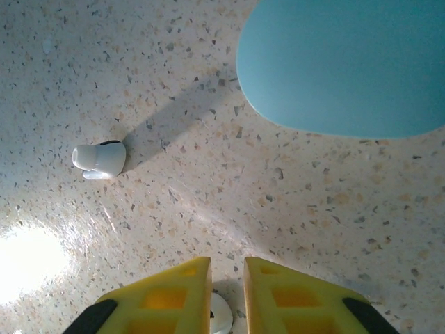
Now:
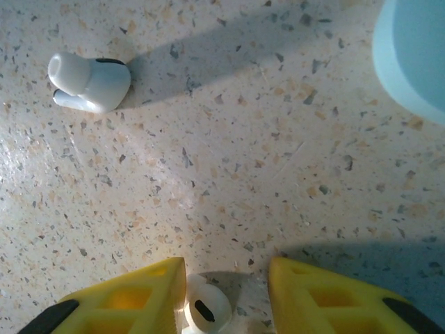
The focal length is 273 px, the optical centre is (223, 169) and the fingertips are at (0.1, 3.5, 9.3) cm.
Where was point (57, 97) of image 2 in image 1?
[84, 174]
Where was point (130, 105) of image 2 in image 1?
[130, 167]
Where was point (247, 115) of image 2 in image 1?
[203, 156]
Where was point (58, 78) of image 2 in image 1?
[77, 162]
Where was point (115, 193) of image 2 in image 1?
[133, 234]
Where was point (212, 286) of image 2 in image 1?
[214, 295]
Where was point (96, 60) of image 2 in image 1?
[101, 144]
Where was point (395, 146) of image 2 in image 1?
[307, 152]
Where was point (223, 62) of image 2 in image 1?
[179, 124]
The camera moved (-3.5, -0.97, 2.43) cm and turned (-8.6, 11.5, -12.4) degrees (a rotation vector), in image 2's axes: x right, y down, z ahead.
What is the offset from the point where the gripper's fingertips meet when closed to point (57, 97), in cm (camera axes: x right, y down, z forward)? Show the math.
In image 1: (84, 174)
Lens distortion: small
Without the rotation = (84, 174) rotated by (8.6, -11.5, 12.4) degrees = (10, 89)
Parallax in x = 10 - 57 = -47 px
Pixels from centre = 10 - 223 = -213 px
Depth = (focal length × move right - pixels from centre × move ahead) / parallax = (273 × (-3.5) - (-213) × 2.43) / (-47) = (-955.5 - (-517.59)) / (-47) = -437.91 / (-47) = 9.3 cm
Right of the camera = (x - centre x) × depth / focal length = (57 - 223) × 9.3 / 273 = -5.7 cm
Down from the camera = (y - centre y) × depth / focal length = (97 - 169) × 9.3 / 273 = -2.5 cm
From the fingertips = (right, down, depth) - fingertips = (-5.7, -2.5, 9.3) - (0.1, 3.5, 9.3) = (-5.8, -6.0, 0.0) cm
Is that point where the fingertips would close? no
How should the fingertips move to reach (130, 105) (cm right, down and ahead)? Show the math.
In image 1: (130, 167)
Lens distortion: small
Without the rotation = (130, 167) rotated by (8.6, -11.5, 12.4) degrees = (69, 95)
Parallax in x = 69 - 130 = -61 px
Pixels from centre = 69 - 223 = -154 px
Depth = (focal length × move right - pixels from centre × move ahead) / parallax = (273 × (-3.5) - (-154) × 2.43) / (-61) = (-955.5 - (-374.22)) / (-61) = -581.28 / (-61) = 9.5 cm
Right of the camera = (x - centre x) × depth / focal length = (130 - 223) × 9.5 / 273 = -3.2 cm
Down from the camera = (y - centre y) × depth / focal length = (105 - 169) × 9.5 / 273 = -2.2 cm
From the fingertips = (right, down, depth) - fingertips = (-3.2, -2.2, 9.5) - (0.1, 3.5, 9.3) = (-3.3, -5.7, 0.2) cm
Is that point where the fingertips would close? no
